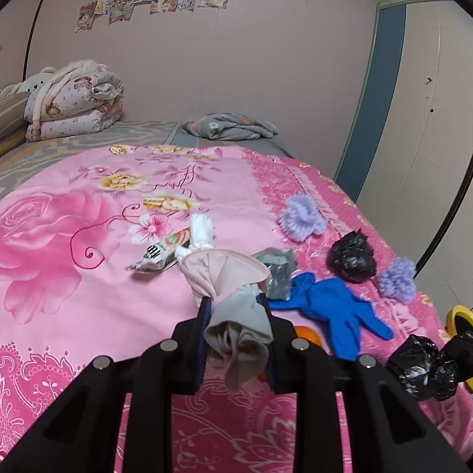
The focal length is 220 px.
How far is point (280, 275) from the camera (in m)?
0.228
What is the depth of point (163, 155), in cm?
57.8
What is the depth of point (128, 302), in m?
0.208
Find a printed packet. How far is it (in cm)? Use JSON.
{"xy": [160, 253], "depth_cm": 24.0}
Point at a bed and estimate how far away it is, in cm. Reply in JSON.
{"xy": [51, 277], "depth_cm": 19.8}
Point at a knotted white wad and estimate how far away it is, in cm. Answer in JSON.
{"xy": [202, 229], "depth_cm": 26.3}
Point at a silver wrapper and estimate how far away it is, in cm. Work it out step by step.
Position in the image: (278, 271)
Edges: (270, 248), (289, 296)
Size in pixels = √((289 - 270)² + (296 - 248)²) = 52 px
Real size ≈ 5.7 cm
Distance = focal length × real size / size in pixels = 220 × 5.7 / 52 = 24.1 cm
